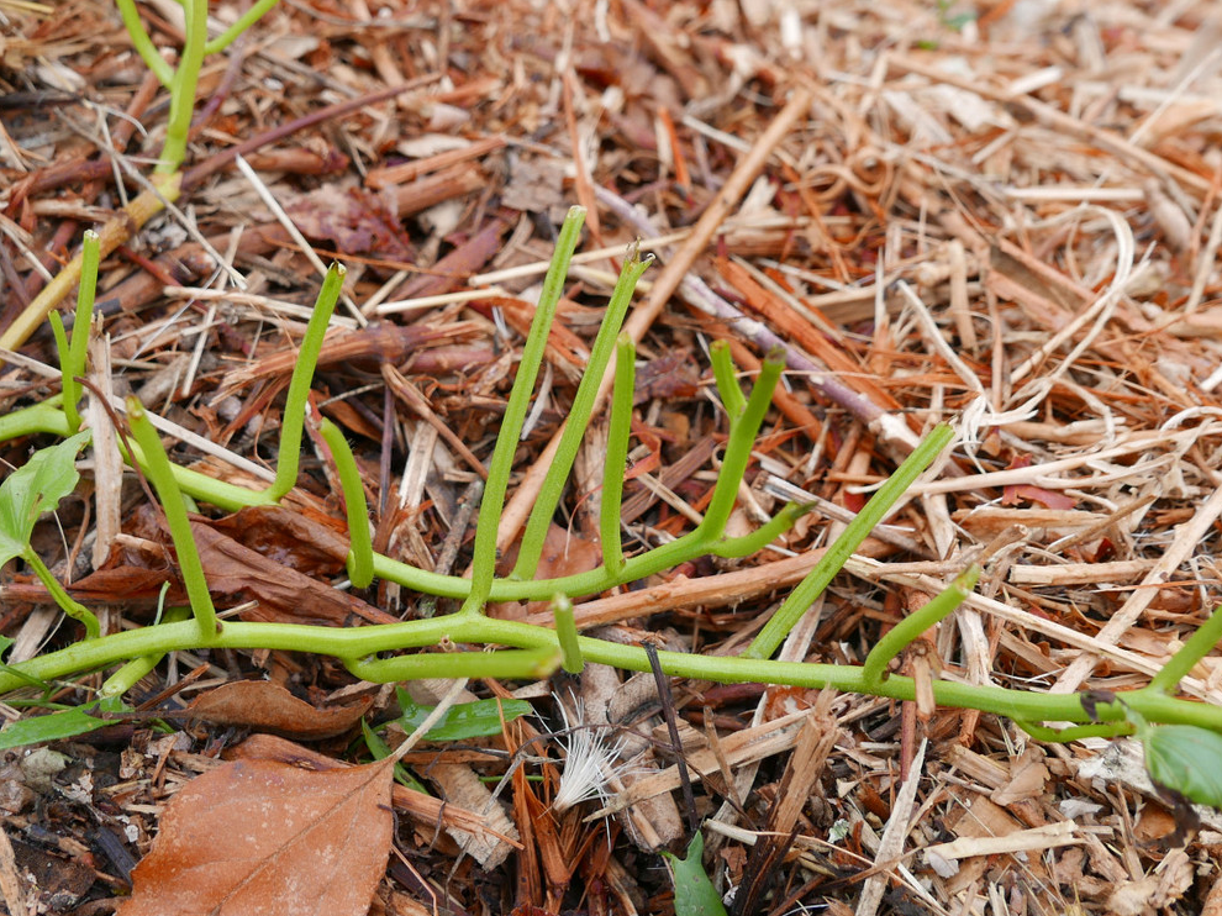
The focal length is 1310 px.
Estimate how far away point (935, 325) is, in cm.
35.7
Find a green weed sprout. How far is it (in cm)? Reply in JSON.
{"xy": [465, 628], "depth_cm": 26.8}
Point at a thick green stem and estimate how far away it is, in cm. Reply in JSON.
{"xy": [515, 414], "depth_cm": 26.0}
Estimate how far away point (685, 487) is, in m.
0.326
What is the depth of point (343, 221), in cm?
36.1
